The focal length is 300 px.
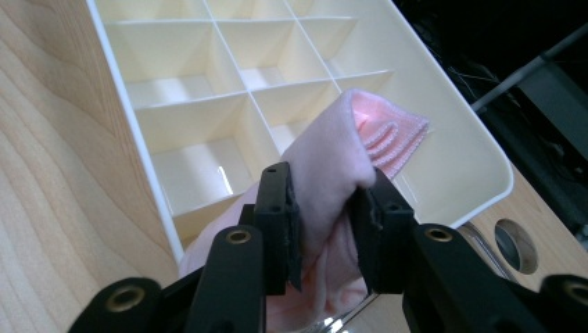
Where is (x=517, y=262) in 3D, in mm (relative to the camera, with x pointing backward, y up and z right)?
(-262, -85, 197)

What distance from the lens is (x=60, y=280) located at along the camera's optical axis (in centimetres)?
14.4

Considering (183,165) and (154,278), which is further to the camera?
(183,165)

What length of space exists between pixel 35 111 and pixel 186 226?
0.390 ft

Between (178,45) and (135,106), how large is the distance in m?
0.048

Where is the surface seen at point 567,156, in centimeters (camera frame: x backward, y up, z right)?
(-143.5, 4.9, 131.5)

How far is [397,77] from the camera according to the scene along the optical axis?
23.1cm

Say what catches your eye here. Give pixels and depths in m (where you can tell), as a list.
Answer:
- tray (131,117): 0.110 m
- folded pink cloth (347,147)

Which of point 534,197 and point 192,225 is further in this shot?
point 534,197

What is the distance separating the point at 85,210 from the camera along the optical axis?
161mm

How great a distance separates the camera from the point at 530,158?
4.698 feet

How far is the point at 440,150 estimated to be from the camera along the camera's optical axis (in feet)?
0.703

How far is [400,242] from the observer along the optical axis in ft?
0.233

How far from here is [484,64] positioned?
1.517m

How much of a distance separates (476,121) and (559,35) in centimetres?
148.5

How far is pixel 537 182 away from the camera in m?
1.364

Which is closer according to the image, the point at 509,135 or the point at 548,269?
the point at 548,269

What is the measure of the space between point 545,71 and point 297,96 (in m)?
1.387
